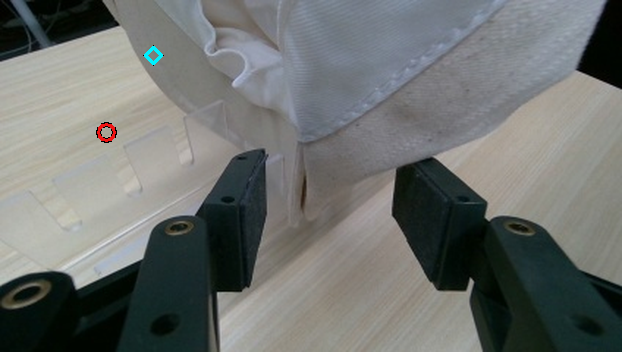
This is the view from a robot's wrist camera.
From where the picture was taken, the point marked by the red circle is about 284 mm away.
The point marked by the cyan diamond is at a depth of 188 mm.
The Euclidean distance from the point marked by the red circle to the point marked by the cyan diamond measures 136 mm.
